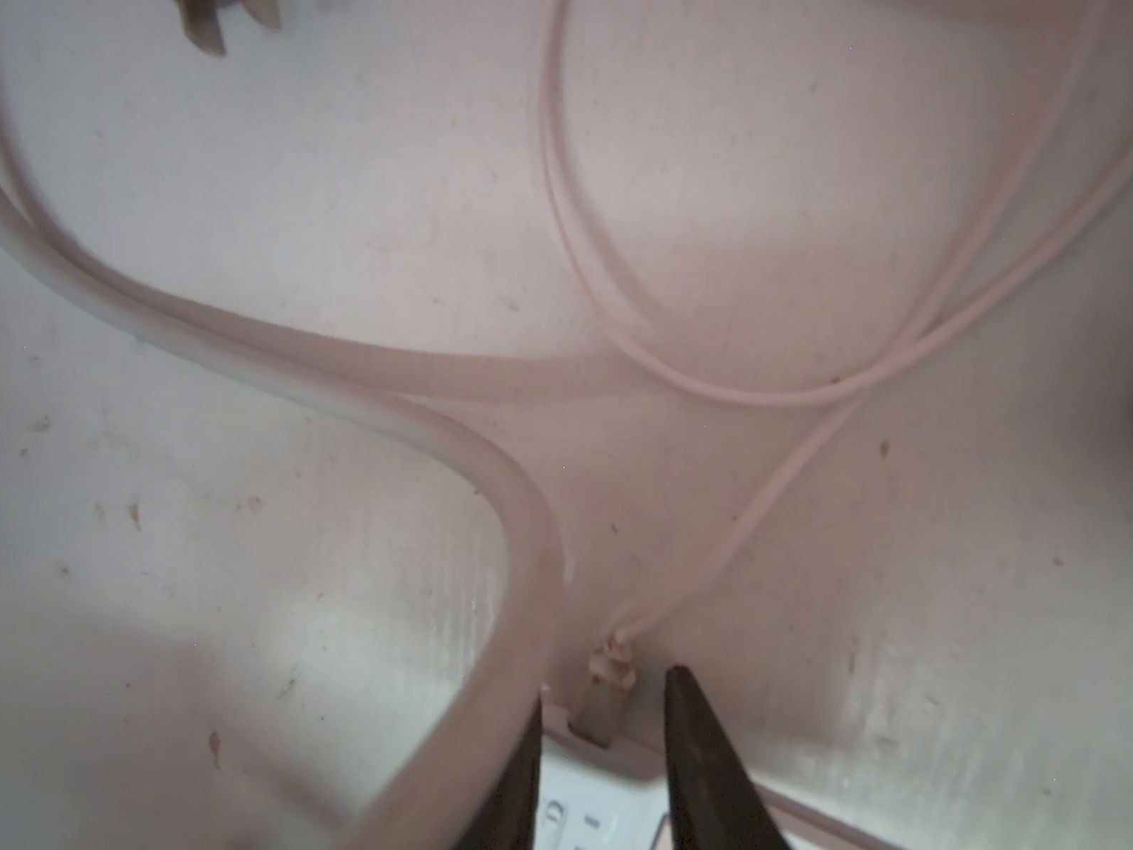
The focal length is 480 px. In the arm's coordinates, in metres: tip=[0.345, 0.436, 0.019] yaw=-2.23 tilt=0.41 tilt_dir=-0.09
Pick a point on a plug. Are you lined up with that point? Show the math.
Plug: at (603, 699)
Spot straight below the gripper: (612, 690)
Offset right in the image ~ -0.002 m
Offset up in the image ~ -0.003 m
Image right, in the arm's axes = (cos(yaw), sin(yaw)) = (cos(-2.23), sin(-2.23)) = (-0.612, -0.790)
Image up, in the arm's axes = (-sin(yaw), cos(yaw)) = (0.790, -0.612)
Move = offset right * image right + offset up * image up = -0.002 * (-0.612, -0.790) + (-0.003) * (0.790, -0.612) = (-0.001, 0.003) m
New position = tip + move = (0.345, 0.436) + (-0.001, 0.003) = (0.344, 0.439) m
Length of the move = sqrt((-0.001)**2 + 0.003**2) = 0.003 m
Lined up (within 0.02 m)? 0.003 < 0.02, so yes
